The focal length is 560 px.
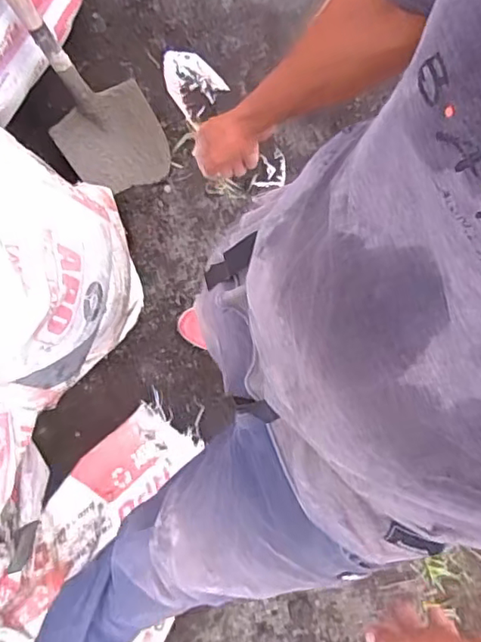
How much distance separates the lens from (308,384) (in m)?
0.37

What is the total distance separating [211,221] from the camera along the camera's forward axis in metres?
1.24

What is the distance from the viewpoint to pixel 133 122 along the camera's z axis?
1.15 metres

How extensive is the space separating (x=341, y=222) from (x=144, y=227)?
0.92m

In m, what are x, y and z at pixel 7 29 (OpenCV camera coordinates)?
(-0.408, -0.513, 0.883)

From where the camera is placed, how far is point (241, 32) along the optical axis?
4.025 feet

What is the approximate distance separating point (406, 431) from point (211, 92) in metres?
1.09

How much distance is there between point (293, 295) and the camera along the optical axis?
1.202 feet

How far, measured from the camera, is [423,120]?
0.776 feet

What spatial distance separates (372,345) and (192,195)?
974 mm

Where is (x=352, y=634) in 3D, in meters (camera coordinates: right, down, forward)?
(0.218, 0.620, 1.268)

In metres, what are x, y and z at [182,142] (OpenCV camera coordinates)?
(-0.135, -0.411, 1.201)

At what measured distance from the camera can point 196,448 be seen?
118.1 centimetres

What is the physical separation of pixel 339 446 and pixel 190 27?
1140 mm

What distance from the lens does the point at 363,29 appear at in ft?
1.36

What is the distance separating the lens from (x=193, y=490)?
26.75 inches

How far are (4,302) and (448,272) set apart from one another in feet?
1.90

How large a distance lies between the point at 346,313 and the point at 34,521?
37.51 inches
